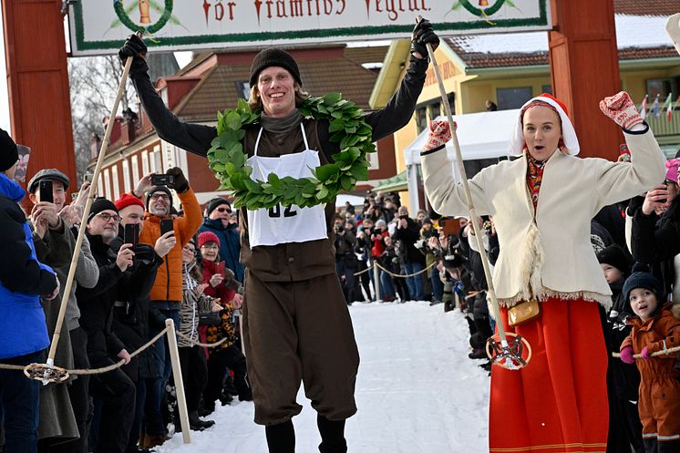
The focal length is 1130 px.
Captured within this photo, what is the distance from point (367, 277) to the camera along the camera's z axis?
23891 millimetres

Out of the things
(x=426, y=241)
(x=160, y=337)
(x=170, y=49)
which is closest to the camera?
(x=160, y=337)

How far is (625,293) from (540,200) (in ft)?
5.19

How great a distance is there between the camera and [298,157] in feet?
17.0

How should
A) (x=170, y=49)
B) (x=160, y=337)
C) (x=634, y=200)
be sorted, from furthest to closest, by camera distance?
(x=170, y=49) → (x=160, y=337) → (x=634, y=200)

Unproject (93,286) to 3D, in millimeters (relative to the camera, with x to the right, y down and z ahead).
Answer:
(-1406, 343, 6453)

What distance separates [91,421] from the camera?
6.89 meters

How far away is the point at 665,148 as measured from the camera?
31.9 metres

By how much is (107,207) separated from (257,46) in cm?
330

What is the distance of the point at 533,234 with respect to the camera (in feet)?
16.9

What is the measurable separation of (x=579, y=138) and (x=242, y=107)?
5.90 metres

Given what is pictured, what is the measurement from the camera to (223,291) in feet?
32.9

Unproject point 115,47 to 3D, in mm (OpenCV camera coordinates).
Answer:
(-1925, -1530, 9695)

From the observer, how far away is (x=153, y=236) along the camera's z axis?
841 cm

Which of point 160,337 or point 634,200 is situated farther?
point 160,337

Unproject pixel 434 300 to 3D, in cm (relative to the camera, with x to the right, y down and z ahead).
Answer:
(166, 130, 1986)

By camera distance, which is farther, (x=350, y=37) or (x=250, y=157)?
(x=350, y=37)

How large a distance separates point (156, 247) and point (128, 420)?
3.62 ft

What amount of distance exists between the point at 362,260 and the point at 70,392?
58.0 ft

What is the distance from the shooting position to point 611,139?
10602 mm

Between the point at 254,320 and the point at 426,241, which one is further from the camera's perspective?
the point at 426,241

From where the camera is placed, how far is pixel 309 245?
5.06 m

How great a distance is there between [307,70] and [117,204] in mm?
37865
